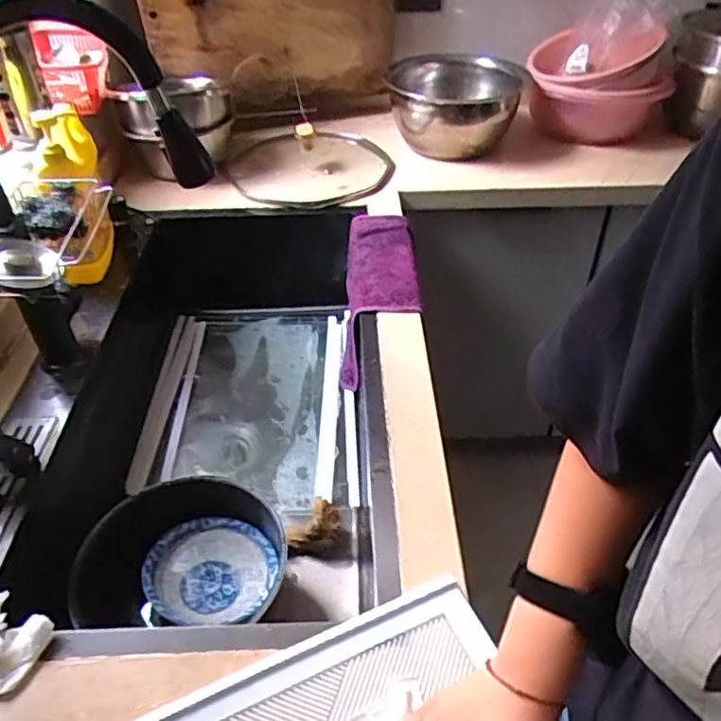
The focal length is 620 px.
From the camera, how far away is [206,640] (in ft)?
1.746

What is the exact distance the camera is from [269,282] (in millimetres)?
1225

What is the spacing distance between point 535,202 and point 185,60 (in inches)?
31.94

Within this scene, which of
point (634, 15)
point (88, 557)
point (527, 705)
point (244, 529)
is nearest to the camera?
point (527, 705)

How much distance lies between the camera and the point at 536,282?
1.297 m

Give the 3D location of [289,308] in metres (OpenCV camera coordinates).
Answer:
(-0.142, -0.103, 1.237)

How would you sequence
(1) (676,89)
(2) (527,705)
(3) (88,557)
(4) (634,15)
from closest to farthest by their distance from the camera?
(2) (527,705) → (3) (88,557) → (4) (634,15) → (1) (676,89)

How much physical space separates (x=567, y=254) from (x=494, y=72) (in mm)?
431

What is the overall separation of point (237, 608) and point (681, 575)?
0.576 metres

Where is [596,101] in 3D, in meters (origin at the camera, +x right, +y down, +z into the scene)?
(0.497, -0.545, 1.307)

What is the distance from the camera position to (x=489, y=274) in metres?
1.280

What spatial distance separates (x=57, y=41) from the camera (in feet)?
3.927

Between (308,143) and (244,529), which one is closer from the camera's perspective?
(244,529)

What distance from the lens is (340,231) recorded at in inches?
47.40

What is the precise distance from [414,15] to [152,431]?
1158 millimetres

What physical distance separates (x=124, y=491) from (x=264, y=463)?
7.93 inches

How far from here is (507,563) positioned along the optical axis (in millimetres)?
1256

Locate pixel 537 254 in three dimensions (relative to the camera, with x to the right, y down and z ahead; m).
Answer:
(0.365, -0.219, 1.276)

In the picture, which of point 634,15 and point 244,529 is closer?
point 244,529

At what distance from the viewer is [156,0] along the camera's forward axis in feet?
4.064

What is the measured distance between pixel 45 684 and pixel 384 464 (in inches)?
14.19

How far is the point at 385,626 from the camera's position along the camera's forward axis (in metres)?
0.526

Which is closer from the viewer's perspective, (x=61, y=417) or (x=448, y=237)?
(x=61, y=417)
